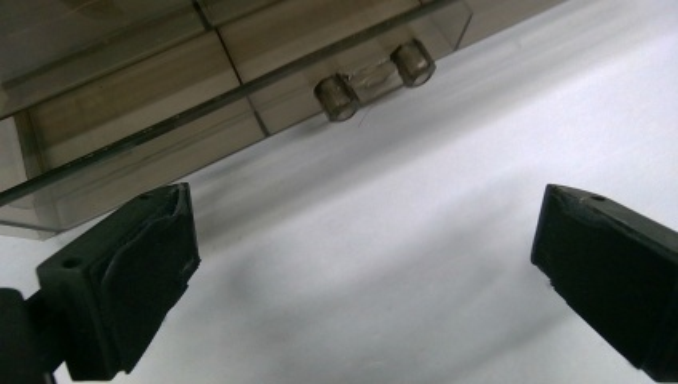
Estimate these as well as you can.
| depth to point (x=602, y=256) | 3 inches. |
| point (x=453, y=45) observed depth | 5 inches. |
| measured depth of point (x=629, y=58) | 5 inches. |
